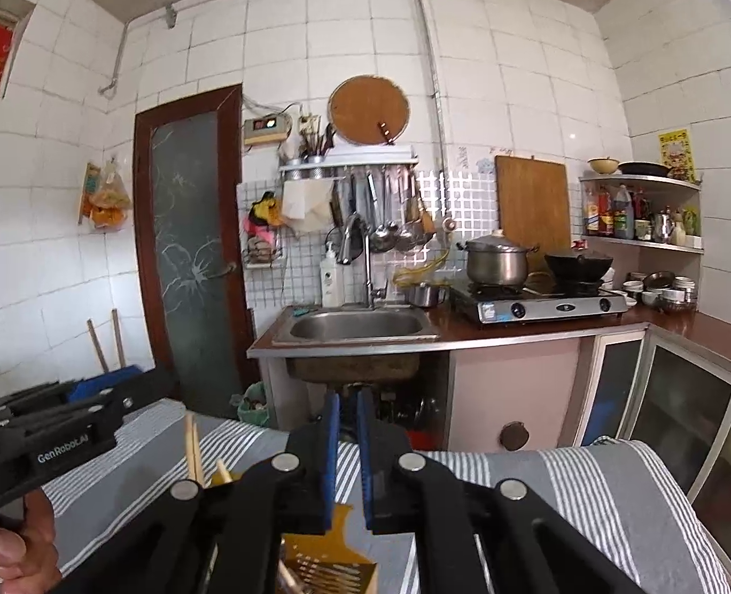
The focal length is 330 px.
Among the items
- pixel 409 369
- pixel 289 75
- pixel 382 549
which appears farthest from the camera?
pixel 289 75

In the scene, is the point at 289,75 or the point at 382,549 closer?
the point at 382,549

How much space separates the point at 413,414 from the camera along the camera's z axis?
4.391ft

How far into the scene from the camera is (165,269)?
58.01 inches

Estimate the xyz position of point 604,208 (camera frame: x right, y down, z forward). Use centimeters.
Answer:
(127.0, -48.2, 135.6)

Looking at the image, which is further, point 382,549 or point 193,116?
point 193,116

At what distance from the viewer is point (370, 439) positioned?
0.293ft

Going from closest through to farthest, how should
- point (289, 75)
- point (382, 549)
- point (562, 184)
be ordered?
1. point (382, 549)
2. point (289, 75)
3. point (562, 184)

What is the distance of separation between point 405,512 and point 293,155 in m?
1.459

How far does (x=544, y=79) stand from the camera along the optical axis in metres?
1.316

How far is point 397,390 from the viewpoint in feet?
4.757

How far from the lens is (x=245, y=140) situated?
1.314 m

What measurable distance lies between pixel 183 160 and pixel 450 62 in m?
1.418

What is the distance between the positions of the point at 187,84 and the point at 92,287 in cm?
118.8

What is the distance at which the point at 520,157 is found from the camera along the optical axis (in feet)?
4.544

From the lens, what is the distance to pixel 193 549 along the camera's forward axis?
4.7cm

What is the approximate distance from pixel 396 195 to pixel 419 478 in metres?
1.406

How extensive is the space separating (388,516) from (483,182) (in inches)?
62.06

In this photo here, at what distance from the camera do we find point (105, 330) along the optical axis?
1.369 meters

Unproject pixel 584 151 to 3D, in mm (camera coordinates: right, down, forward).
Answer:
(1221, -815, 1394)

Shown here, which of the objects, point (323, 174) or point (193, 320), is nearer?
point (323, 174)

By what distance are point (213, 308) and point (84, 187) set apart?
3.302ft

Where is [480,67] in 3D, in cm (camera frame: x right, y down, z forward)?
(60.1, -117.6, 130.4)
